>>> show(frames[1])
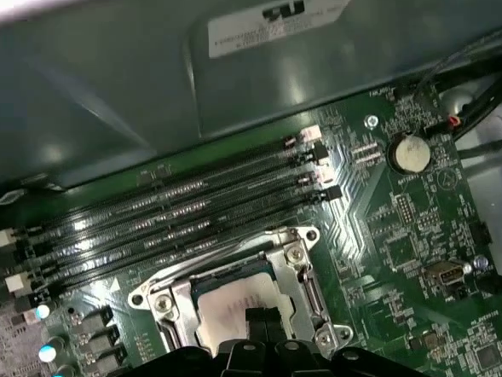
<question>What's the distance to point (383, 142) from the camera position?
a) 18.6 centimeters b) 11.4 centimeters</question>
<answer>a) 18.6 centimeters</answer>
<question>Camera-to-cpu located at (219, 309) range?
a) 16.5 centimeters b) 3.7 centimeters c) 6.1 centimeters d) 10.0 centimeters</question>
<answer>a) 16.5 centimeters</answer>
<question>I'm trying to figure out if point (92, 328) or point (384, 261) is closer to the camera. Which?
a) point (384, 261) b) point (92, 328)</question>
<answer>b) point (92, 328)</answer>
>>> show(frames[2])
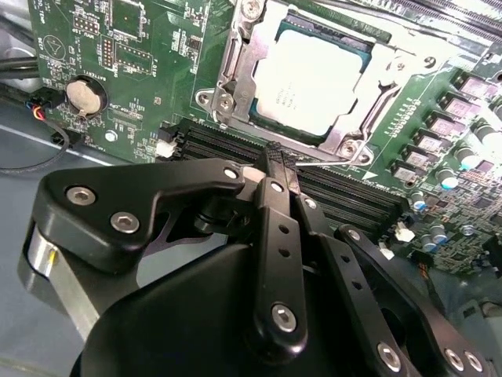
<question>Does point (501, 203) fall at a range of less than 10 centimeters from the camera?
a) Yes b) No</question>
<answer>b) No</answer>
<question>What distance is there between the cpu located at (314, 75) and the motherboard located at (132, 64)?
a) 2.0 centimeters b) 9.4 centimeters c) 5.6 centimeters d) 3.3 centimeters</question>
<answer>b) 9.4 centimeters</answer>
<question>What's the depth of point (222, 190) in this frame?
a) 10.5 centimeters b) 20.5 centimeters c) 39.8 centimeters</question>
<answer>a) 10.5 centimeters</answer>
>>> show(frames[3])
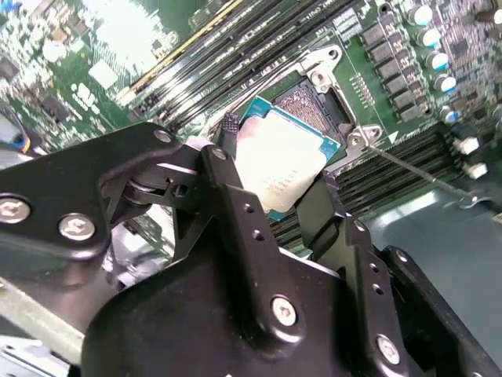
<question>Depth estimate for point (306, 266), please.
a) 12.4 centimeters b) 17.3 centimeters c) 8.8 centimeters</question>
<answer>c) 8.8 centimeters</answer>
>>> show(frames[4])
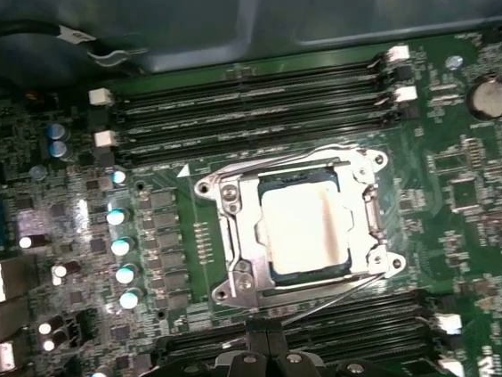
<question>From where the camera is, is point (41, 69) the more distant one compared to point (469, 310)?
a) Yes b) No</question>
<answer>b) No</answer>
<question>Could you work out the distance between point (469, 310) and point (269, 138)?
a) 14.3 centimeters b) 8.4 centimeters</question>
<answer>a) 14.3 centimeters</answer>
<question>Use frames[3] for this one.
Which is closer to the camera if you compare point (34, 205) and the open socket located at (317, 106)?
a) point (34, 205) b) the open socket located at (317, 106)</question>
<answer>a) point (34, 205)</answer>
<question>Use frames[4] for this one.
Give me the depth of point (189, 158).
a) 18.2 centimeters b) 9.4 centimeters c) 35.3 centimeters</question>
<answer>a) 18.2 centimeters</answer>
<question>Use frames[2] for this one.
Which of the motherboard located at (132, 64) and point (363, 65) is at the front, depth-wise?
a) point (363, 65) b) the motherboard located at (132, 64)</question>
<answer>a) point (363, 65)</answer>
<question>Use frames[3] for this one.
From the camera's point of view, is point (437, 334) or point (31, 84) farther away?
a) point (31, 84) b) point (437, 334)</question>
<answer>a) point (31, 84)</answer>
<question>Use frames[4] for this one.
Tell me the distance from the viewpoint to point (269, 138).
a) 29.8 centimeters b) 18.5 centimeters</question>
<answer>b) 18.5 centimeters</answer>
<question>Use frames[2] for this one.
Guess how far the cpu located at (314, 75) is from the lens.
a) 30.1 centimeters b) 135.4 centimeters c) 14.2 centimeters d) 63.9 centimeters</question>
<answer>c) 14.2 centimeters</answer>
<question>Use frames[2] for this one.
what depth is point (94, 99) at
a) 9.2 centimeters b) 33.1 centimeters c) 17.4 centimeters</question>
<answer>c) 17.4 centimeters</answer>
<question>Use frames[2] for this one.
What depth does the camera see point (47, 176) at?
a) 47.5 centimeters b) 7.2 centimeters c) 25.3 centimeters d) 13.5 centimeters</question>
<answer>b) 7.2 centimeters</answer>
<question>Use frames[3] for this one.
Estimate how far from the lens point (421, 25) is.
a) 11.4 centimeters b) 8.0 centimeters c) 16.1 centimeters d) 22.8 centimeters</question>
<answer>c) 16.1 centimeters</answer>
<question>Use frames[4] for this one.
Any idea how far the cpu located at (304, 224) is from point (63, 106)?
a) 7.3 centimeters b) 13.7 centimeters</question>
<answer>b) 13.7 centimeters</answer>
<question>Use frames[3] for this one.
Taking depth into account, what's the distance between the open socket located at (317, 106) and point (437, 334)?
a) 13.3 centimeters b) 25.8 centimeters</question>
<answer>a) 13.3 centimeters</answer>
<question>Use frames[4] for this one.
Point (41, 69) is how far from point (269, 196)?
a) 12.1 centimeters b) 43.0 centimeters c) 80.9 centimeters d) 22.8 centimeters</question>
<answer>a) 12.1 centimeters</answer>
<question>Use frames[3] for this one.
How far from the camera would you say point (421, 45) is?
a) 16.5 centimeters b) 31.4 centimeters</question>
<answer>a) 16.5 centimeters</answer>
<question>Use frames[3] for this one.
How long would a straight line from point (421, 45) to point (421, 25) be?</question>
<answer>1.0 centimeters</answer>
